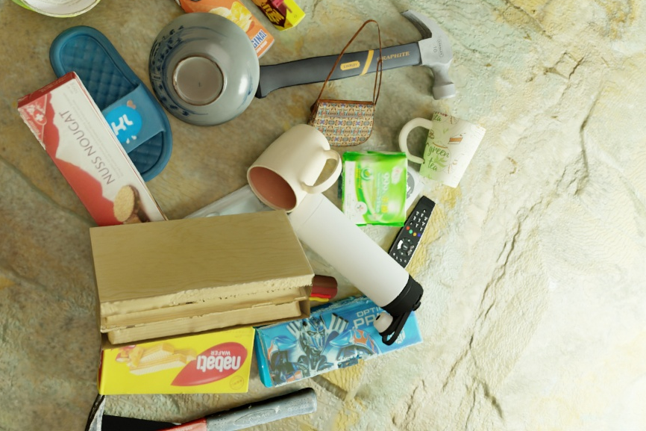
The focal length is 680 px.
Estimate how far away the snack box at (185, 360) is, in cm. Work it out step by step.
Opposite edges: (101, 362), (251, 359)
Actual size across the line of sight ≈ 20.1 cm
Size in the image = √((251 - 101)² + (362 - 359)²) = 150 px
Distance = focal length × actual size / size in the image = 680 × 20.1 / 150 = 91.1 cm
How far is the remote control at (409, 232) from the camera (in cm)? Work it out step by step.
Opposite edges: (428, 198), (396, 261)
Actual size across the line of sight ≈ 10.9 cm
Size in the image = √((428 - 396)² + (261 - 198)²) = 71 px
Distance = focal length × actual size / size in the image = 680 × 10.9 / 71 = 104.4 cm
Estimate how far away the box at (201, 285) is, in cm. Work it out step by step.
Opposite edges: (96, 288), (310, 265)
Actual size across the line of sight ≈ 26.2 cm
Size in the image = √((310 - 96)² + (288 - 265)²) = 215 px
Distance = focal length × actual size / size in the image = 680 × 26.2 / 215 = 82.9 cm
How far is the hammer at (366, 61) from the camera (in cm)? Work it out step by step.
Opposite edges: (260, 67), (449, 68)
Actual size across the line of sight ≈ 27.3 cm
Size in the image = √((449 - 260)² + (68 - 67)²) = 189 px
Distance = focal length × actual size / size in the image = 680 × 27.3 / 189 = 98.2 cm
